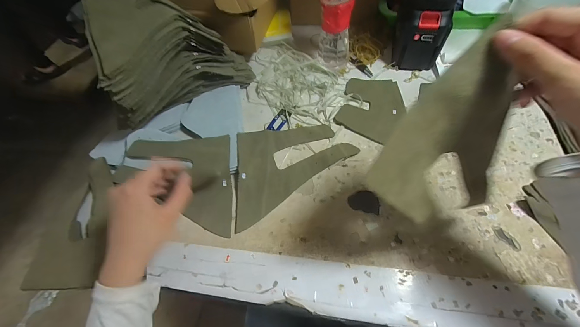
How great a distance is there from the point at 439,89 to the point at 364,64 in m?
0.31

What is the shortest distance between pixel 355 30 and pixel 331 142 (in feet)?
0.94

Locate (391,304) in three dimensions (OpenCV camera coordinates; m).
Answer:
(0.116, 0.160, 0.297)

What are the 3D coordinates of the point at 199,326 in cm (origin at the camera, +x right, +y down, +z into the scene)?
(-37.0, 66.7, 107.0)

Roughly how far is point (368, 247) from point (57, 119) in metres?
2.30

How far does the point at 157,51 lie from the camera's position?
1.120 ft

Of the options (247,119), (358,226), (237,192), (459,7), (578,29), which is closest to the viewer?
(578,29)

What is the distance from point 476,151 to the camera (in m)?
0.24

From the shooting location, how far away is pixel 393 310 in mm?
294

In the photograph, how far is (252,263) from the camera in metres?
0.34

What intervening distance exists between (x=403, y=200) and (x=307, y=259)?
15.7 centimetres

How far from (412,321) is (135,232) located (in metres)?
0.31

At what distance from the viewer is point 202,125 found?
444 mm

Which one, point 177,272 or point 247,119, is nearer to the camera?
point 177,272

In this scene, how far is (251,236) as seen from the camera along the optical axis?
355 millimetres

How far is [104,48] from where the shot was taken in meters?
0.32

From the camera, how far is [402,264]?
0.32m

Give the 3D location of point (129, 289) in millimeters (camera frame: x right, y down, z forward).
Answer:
(-158, 125, 259)

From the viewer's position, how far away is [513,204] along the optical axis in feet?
1.13

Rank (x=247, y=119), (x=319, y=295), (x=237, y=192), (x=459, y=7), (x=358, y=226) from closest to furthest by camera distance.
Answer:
1. (x=319, y=295)
2. (x=358, y=226)
3. (x=237, y=192)
4. (x=247, y=119)
5. (x=459, y=7)

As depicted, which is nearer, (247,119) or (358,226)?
(358,226)

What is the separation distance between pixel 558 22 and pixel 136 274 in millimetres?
401

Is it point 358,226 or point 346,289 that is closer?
point 346,289
